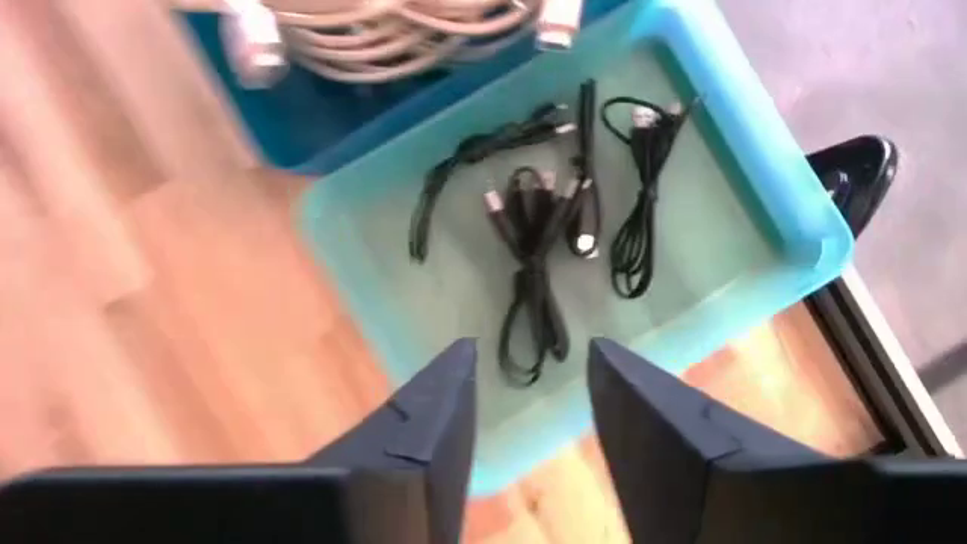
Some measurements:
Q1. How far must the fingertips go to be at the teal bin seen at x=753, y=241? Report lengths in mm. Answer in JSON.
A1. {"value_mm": 279}

